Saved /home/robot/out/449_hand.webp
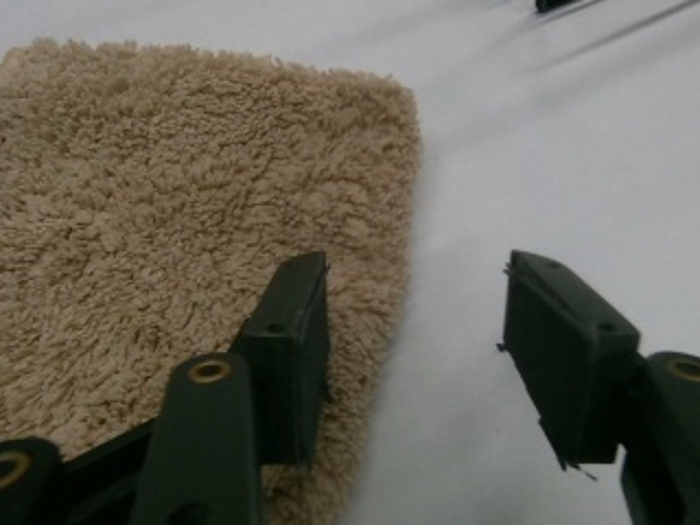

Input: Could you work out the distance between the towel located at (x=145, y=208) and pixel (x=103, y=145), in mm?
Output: 23 millimeters.
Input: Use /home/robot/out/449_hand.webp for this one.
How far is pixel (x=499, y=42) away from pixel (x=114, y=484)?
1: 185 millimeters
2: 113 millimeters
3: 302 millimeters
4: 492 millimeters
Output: 1
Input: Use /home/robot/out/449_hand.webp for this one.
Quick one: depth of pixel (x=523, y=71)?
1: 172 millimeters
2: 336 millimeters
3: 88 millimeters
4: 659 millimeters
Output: 1
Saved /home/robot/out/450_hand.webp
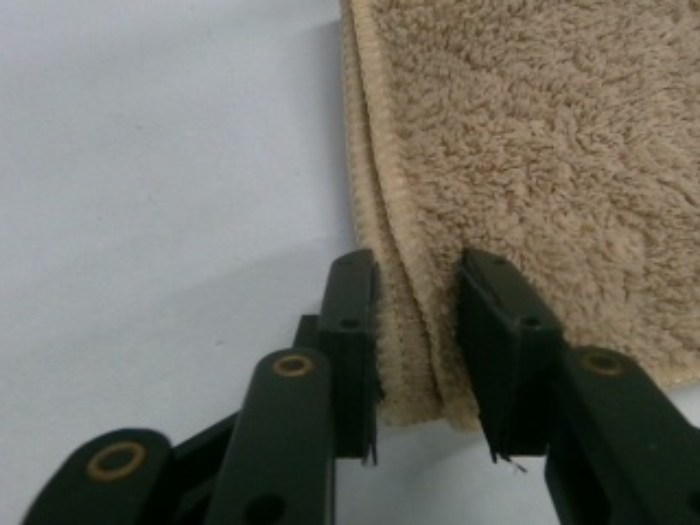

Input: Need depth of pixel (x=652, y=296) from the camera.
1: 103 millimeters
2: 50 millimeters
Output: 1
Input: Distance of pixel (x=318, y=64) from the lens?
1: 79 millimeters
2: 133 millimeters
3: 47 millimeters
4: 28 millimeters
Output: 2
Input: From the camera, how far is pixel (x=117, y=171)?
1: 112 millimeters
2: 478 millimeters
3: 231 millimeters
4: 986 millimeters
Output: 1
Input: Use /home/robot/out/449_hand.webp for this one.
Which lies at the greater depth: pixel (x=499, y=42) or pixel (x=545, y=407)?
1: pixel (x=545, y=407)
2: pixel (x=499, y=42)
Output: 2
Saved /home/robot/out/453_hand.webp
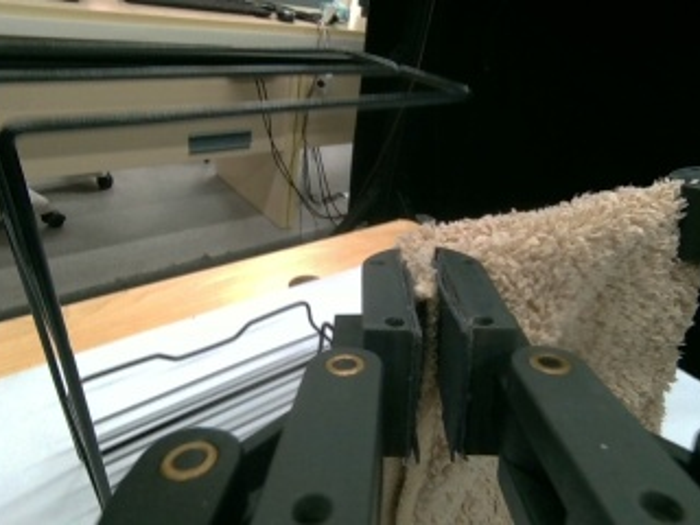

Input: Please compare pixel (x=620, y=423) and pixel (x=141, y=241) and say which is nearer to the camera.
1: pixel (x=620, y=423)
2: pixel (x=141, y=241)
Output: 1
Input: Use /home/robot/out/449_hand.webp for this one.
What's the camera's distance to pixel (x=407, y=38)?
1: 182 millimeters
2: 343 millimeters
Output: 1
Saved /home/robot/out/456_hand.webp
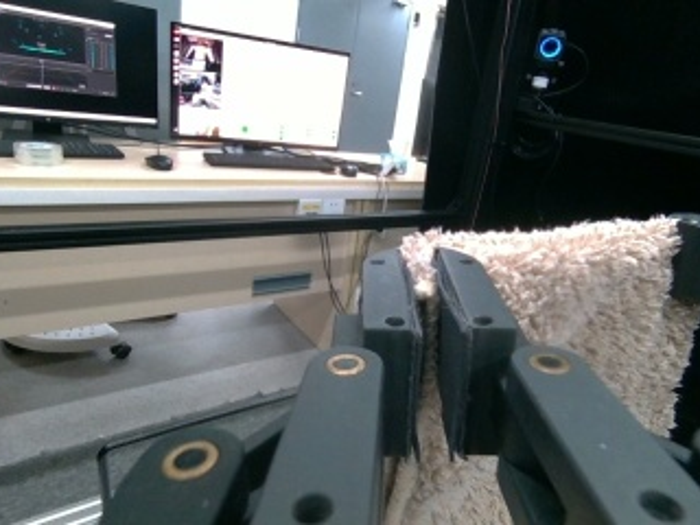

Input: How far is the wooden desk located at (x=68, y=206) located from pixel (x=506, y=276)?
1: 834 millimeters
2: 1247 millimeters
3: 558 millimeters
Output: 2
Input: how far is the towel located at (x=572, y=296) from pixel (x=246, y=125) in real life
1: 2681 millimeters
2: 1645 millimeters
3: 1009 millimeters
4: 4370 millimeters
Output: 2
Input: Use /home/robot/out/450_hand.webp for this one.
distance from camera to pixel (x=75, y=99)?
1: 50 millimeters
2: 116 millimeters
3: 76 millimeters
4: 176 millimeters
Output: 2
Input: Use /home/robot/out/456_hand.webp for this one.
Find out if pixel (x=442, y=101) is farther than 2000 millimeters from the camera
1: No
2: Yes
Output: 1
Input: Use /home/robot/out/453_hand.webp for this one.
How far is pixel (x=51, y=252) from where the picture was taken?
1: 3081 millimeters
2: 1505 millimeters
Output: 2
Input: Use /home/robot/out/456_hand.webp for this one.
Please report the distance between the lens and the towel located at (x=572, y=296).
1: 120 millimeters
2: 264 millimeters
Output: 1
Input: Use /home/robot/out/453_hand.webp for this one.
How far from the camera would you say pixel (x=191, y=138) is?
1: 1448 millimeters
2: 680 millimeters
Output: 1
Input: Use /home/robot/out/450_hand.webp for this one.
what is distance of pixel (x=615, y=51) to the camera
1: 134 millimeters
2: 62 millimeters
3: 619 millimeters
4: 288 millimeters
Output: 1
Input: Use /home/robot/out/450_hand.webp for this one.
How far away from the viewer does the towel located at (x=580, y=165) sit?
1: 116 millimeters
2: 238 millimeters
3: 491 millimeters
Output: 1
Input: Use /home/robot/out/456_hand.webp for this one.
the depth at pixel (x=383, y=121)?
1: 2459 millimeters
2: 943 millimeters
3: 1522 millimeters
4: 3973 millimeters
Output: 4
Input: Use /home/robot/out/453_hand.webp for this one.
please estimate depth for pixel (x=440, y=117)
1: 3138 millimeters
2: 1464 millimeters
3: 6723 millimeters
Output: 2
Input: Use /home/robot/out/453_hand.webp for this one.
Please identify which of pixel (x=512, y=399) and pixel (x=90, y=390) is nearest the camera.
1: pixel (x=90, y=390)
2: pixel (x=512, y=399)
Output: 2
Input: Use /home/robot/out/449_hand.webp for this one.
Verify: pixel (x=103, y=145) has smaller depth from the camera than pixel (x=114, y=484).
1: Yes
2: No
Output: 2
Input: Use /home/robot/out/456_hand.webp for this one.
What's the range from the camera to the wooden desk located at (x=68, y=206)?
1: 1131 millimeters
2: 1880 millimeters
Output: 1
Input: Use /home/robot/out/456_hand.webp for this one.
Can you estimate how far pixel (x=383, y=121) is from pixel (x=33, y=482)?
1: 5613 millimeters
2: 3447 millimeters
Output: 2
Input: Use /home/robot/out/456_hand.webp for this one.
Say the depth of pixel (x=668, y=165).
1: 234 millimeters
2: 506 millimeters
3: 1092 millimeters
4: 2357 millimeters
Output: 3
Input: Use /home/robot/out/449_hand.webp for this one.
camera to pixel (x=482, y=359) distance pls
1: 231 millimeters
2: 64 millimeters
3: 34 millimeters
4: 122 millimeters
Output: 4
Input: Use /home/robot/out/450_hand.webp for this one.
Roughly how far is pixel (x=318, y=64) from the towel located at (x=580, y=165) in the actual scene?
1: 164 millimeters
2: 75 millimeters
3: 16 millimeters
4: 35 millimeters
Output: 2
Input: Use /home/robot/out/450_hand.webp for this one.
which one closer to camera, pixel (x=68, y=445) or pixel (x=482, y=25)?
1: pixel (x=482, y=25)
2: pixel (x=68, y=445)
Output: 2
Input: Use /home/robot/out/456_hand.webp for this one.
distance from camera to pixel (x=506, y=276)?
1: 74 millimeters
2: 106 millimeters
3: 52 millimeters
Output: 2
